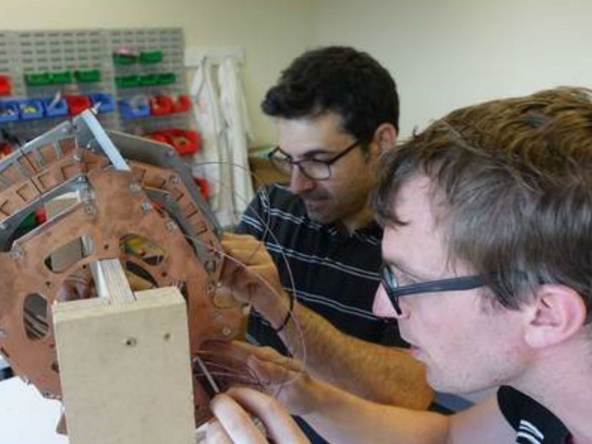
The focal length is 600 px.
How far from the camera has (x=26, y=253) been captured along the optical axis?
674 mm

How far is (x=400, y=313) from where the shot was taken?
0.87m

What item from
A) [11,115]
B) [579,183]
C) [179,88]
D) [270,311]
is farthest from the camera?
[179,88]

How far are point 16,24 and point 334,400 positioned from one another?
2670 millimetres

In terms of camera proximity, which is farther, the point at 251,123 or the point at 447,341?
the point at 251,123

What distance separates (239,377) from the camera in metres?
0.86

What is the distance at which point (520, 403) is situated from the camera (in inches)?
39.6

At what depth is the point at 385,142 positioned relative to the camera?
1504mm

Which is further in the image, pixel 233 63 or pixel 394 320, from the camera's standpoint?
pixel 233 63

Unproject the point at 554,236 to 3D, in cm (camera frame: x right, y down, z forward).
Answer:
(30, 2, 72)

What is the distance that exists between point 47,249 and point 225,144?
2979mm

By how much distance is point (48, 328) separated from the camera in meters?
0.72

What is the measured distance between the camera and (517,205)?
0.72 m

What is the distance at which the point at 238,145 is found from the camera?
3.63 m

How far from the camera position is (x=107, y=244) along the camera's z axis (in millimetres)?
697

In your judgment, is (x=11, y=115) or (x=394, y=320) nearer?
(x=394, y=320)

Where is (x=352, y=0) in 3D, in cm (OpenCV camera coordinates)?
(36, -142, 388)

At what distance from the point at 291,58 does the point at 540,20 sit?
1.63 meters

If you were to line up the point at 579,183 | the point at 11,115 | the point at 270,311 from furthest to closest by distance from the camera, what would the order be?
1. the point at 11,115
2. the point at 270,311
3. the point at 579,183

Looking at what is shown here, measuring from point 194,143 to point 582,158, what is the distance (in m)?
2.90

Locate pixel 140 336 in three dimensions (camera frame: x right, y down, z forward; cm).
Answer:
(-16, 12, 59)

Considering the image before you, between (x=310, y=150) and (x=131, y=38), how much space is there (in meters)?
2.21

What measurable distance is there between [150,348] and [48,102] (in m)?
2.68
